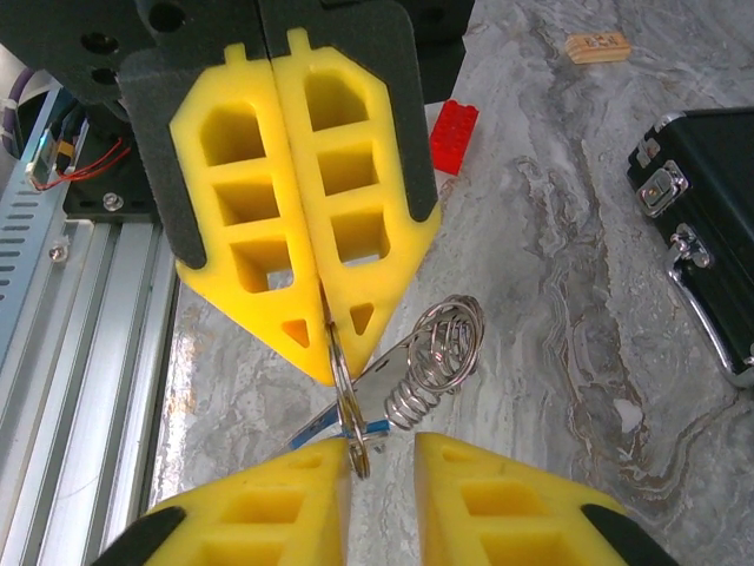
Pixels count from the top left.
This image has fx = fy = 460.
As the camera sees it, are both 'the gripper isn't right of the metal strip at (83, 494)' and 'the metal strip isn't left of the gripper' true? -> no
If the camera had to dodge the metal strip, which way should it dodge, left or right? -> right
